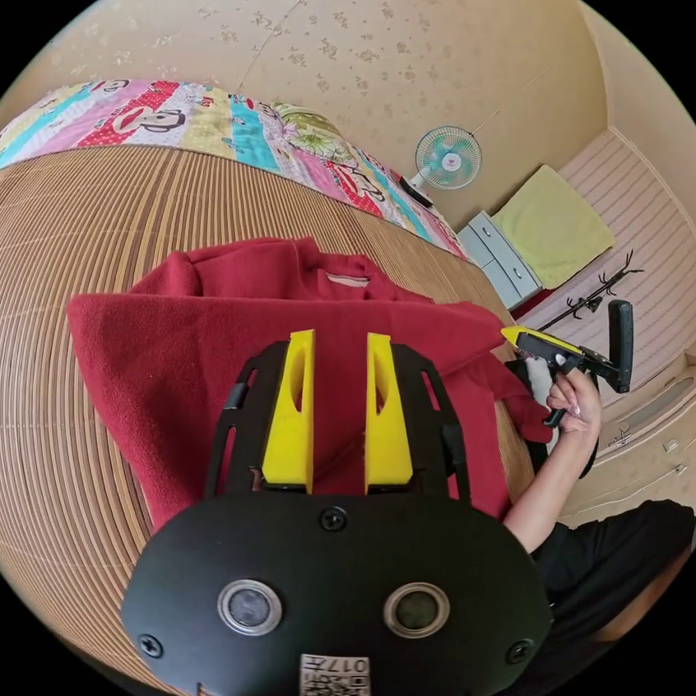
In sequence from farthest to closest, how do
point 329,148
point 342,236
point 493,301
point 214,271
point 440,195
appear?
point 440,195, point 493,301, point 329,148, point 342,236, point 214,271

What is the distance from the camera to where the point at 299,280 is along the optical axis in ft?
1.181

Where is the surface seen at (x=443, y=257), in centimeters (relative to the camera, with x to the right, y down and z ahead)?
(47.9, -44.7, 104.0)

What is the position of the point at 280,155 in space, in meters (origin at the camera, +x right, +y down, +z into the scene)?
(-0.244, -0.694, 0.637)

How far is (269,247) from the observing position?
0.327 metres

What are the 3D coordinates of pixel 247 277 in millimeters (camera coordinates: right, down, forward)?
(-140, -97, 294)

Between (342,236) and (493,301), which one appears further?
(493,301)

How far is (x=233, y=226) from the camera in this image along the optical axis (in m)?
0.333

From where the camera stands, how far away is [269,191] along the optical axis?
447 mm

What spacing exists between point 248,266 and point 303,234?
20.0cm

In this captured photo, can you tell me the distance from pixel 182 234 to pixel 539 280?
2.999 meters

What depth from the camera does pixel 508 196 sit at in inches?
84.96

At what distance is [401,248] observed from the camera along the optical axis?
0.749 m

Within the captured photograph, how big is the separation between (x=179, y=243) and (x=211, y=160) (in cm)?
31.7

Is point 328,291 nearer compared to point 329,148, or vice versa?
point 328,291

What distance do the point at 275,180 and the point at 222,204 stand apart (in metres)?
0.228

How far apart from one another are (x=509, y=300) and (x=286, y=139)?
8.581ft

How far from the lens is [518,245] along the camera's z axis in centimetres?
216.2

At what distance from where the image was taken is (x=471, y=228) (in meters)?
2.388

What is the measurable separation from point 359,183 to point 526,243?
2438 mm

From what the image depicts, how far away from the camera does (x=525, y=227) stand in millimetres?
2061

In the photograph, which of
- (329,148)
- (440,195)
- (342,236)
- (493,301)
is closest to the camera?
(342,236)
